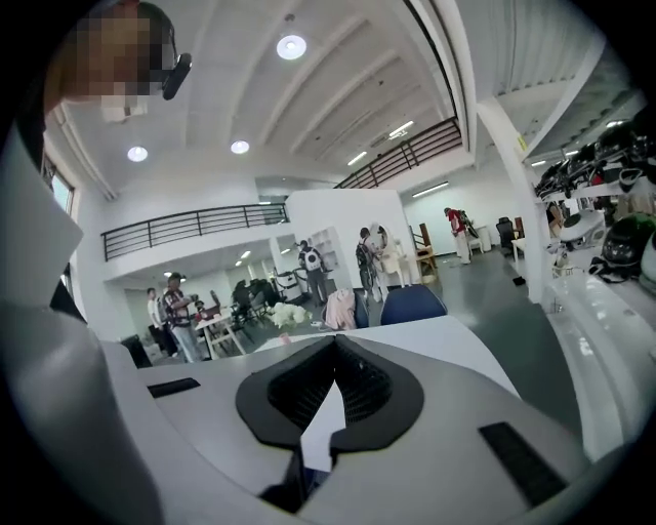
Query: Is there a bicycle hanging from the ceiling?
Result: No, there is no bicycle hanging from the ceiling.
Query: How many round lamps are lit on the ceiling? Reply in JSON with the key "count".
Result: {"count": 3}
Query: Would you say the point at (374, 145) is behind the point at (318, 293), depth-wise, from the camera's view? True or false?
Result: true
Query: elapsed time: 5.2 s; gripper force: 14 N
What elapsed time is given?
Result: 5.2 s
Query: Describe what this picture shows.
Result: A wide-angle view from a gripper shows a large white room with several people standing about, chairs, cluttered shelves on the right and a railed upper level.
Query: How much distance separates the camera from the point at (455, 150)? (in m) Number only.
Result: 2.70
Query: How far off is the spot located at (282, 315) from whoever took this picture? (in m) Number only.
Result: 0.65
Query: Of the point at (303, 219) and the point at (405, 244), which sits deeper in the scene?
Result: point at (303, 219)
